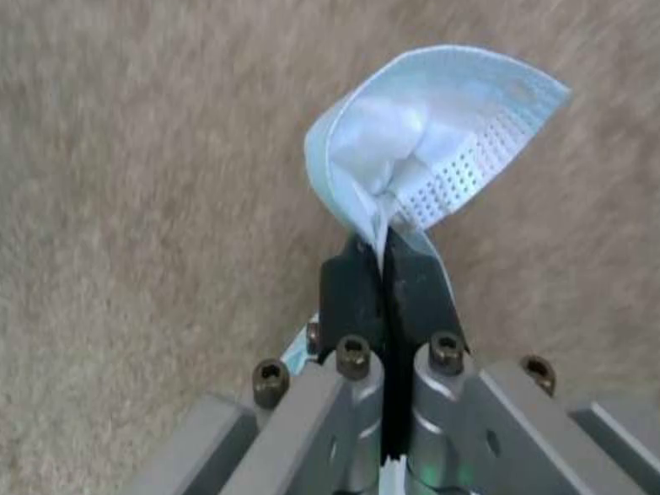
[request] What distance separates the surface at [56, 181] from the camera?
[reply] 17.4cm
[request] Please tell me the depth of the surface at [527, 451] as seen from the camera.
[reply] 6.7cm
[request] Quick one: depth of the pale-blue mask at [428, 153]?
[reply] 13.4cm
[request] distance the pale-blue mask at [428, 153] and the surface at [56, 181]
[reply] 15.3cm
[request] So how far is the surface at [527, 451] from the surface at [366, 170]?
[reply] 8.1cm
